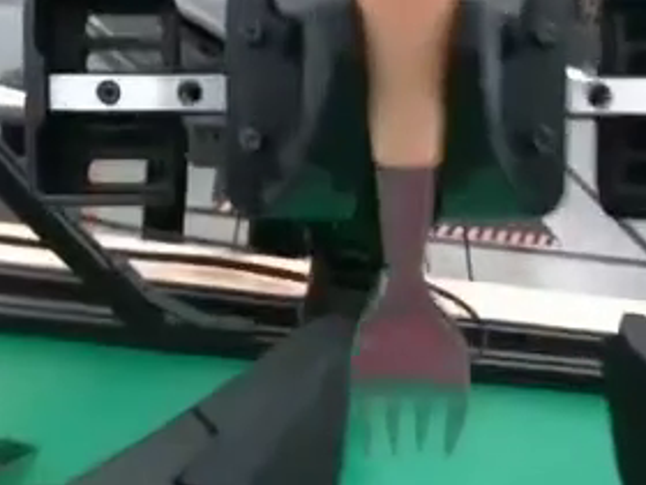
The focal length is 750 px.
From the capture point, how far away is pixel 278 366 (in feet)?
0.287

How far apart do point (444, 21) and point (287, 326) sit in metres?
0.491

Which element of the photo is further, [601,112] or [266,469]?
[601,112]

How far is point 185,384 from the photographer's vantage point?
0.534 metres

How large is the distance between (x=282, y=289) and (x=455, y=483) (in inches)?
9.35

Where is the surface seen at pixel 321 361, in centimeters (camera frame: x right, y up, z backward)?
(0.0, -1.4, -8.8)

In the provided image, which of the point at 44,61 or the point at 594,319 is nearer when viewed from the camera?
the point at 44,61

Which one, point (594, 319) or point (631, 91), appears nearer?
point (631, 91)

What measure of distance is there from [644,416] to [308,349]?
41mm

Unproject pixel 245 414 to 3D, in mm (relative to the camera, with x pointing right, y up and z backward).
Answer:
(-7, -17, -75)

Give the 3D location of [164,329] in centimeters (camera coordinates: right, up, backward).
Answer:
(-11.2, -6.2, -56.1)

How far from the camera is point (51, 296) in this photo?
588 mm

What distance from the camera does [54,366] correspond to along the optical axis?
0.536 meters

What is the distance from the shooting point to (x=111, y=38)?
0.192 metres

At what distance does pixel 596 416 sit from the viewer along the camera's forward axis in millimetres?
555

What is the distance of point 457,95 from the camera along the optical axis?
12.8 cm

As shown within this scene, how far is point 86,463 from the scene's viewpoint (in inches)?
17.82

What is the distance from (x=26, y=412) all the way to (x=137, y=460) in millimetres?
460

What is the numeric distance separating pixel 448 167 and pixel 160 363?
451 millimetres

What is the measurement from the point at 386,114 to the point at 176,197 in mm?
86

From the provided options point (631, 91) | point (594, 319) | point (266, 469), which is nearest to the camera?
point (266, 469)

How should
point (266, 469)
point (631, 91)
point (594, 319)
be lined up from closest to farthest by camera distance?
point (266, 469) < point (631, 91) < point (594, 319)

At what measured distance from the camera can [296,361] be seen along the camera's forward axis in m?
0.089
